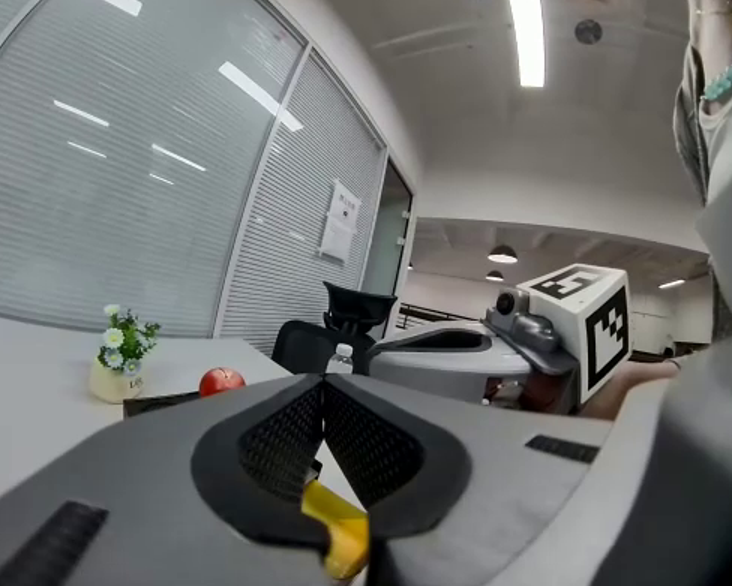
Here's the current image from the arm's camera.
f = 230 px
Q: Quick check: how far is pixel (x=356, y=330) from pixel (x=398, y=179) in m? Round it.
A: 1.9 m
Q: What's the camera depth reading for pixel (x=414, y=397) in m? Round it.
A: 0.1 m
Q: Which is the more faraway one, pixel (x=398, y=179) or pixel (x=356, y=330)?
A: pixel (x=398, y=179)
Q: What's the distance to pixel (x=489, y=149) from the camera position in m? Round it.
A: 2.5 m
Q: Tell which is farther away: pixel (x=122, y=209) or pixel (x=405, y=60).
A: pixel (x=405, y=60)
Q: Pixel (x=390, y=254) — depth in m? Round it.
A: 2.6 m
